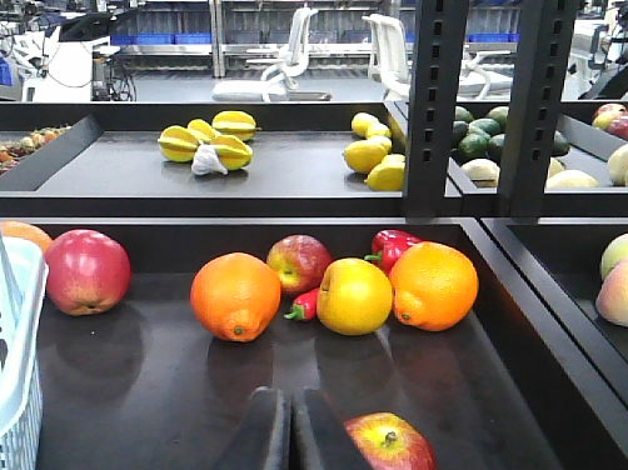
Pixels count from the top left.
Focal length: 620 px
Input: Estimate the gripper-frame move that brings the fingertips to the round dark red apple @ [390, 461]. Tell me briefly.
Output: 6.4 centimetres to the right, 18.1 centimetres down and 22.6 centimetres forward, relative to the hand.
